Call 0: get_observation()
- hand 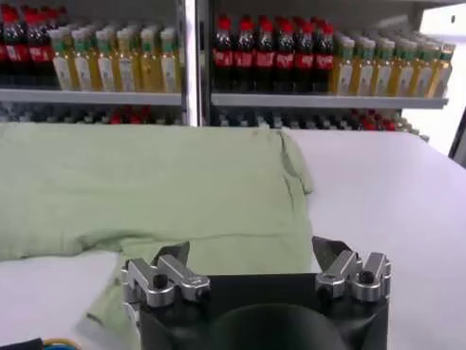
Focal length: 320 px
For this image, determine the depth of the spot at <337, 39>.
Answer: about 111.0 centimetres
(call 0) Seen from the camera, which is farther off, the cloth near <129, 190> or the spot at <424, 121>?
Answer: the spot at <424, 121>
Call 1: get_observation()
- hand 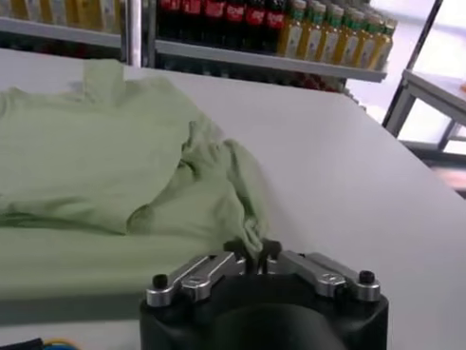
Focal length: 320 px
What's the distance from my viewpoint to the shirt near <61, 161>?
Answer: about 30.8 centimetres
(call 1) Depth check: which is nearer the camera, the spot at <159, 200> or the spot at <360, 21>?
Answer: the spot at <159, 200>
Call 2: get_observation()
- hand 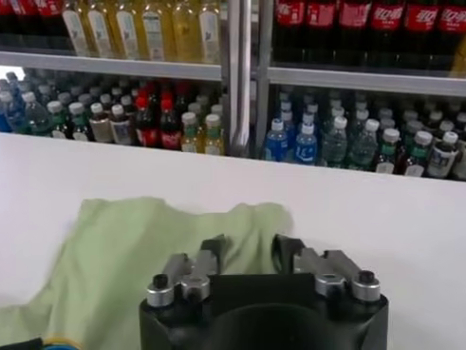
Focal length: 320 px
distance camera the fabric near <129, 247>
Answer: about 25.3 centimetres
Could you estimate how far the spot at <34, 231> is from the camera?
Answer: about 25.2 centimetres
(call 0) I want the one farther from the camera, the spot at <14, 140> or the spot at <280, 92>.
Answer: the spot at <280, 92>
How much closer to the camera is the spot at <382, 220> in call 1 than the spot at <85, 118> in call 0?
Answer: 96.2 centimetres
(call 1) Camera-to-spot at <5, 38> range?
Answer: about 121.5 centimetres
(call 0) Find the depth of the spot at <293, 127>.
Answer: about 127.2 centimetres
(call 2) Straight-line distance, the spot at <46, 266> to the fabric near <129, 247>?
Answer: about 5.7 centimetres
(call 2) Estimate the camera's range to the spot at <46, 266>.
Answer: about 22.6 centimetres
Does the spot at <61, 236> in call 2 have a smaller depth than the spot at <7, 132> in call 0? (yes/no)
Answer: yes
